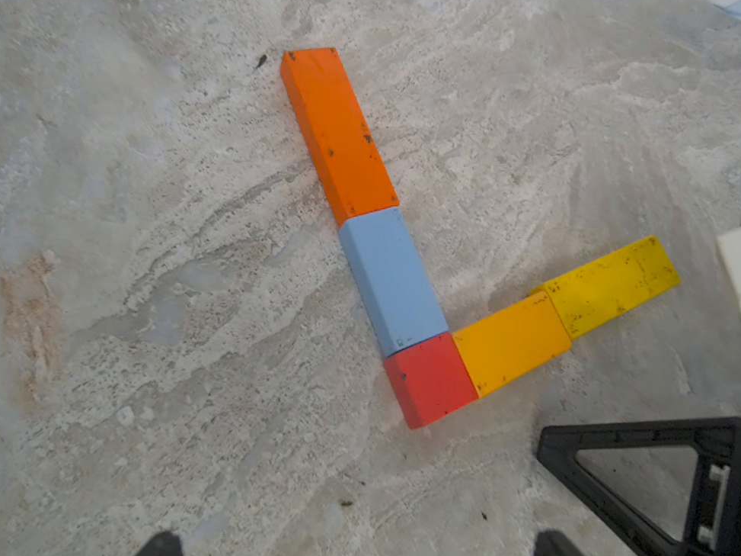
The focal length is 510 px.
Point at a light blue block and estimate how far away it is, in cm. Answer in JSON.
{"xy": [400, 301], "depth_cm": 22.7}
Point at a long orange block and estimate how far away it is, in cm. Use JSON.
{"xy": [319, 88], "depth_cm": 25.3}
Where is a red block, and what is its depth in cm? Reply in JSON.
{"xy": [426, 368], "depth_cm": 22.0}
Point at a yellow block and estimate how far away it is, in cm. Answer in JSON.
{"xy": [512, 339], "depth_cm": 23.9}
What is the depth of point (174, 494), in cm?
18.6
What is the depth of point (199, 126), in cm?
24.1
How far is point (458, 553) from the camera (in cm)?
21.2
